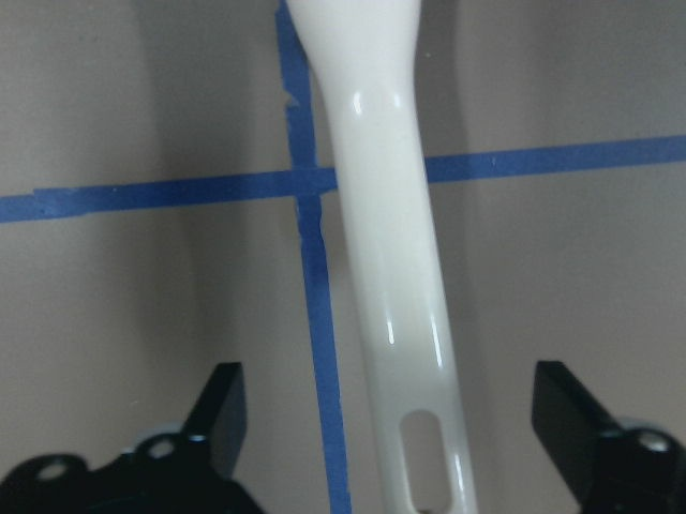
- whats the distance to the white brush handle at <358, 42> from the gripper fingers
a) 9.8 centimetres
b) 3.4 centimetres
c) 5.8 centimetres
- a
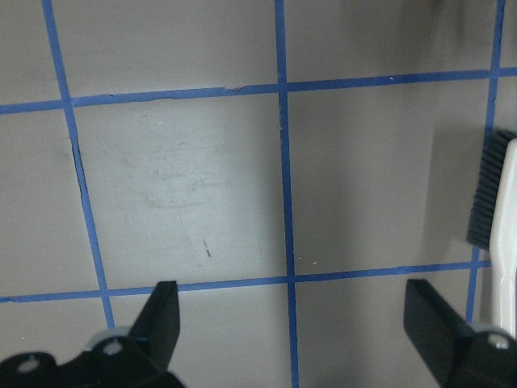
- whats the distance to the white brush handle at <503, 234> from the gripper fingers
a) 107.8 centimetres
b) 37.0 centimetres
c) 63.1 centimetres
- b
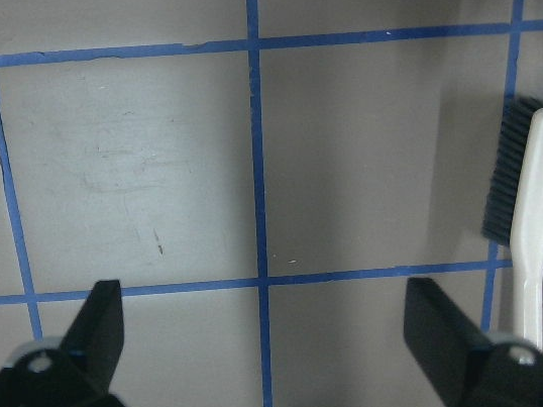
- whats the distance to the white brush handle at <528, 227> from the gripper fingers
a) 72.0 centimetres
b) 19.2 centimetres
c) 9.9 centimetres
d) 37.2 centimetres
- d
